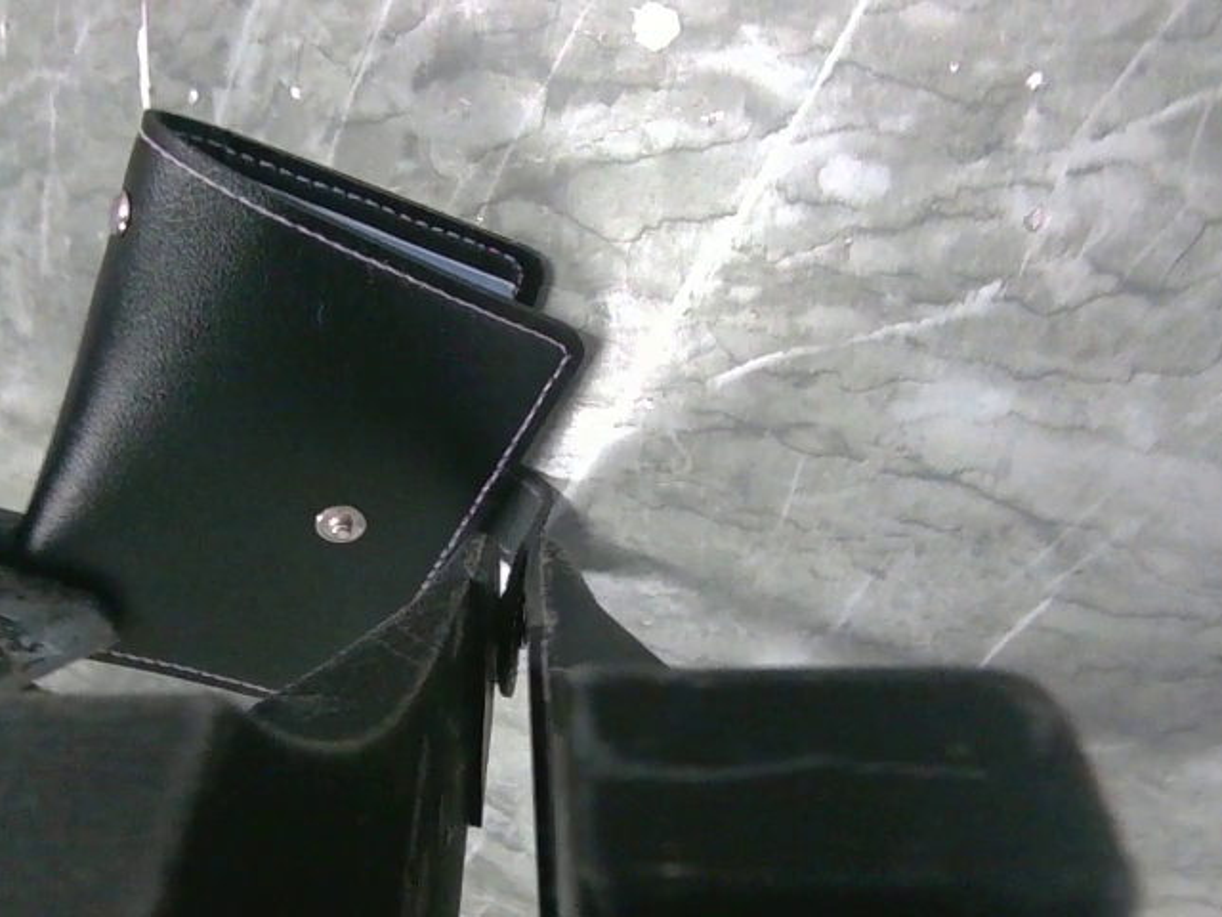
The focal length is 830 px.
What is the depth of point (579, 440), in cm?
16.0
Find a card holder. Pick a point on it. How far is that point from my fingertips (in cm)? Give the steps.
Where the fingertips would meet: pixel (515, 559), depth ≈ 14.9 cm
Card holder: pixel (327, 367), depth ≈ 14.0 cm
Forward = object depth - fingertip depth = 14.0 - 14.9 = -0.9 cm
Right of the fingertips ≈ -3.2 cm
Down from the fingertips ≈ -3.3 cm
Distance = sqrt(forward^2 + right^2 + down^2) = sqrt((-0.9)^2 + (-3.2)^2 + (-3.3)^2) = 4.7 cm
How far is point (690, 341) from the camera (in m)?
0.144
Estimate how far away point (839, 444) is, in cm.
13.7
